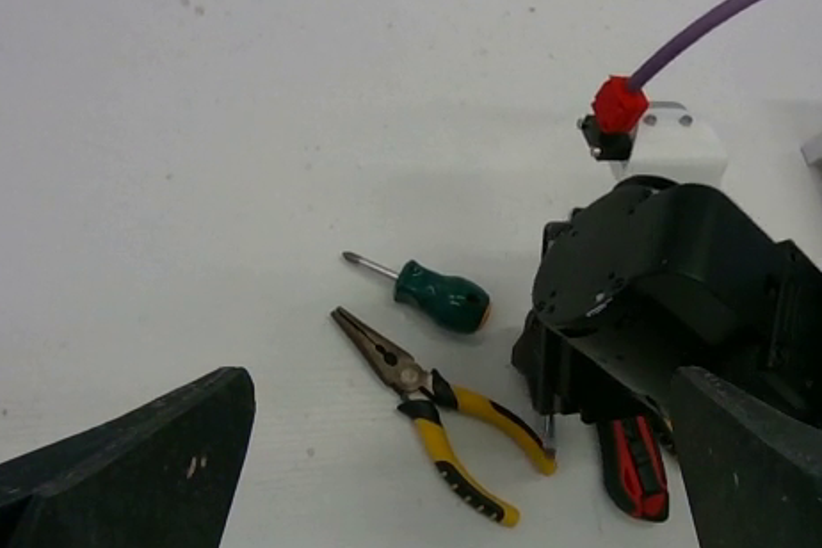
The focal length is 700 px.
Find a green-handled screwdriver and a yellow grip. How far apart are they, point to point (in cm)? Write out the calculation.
Green-handled screwdriver: at (456, 303), depth ≈ 41.9 cm
Yellow grip: at (433, 433), depth ≈ 40.5 cm
Offset in the image plane ≈ 7.7 cm
Depth offset = 41.9 − 40.5 = 1.4 cm
Straight-line distance = √(offset in the image plane² + depth offset²) = √(7.7² + 1.4²) = 7.8 cm
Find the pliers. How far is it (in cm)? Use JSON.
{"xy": [424, 392], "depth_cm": 41.5}
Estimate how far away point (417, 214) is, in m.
0.47
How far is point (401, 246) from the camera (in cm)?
45.4
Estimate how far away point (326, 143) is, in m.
0.46
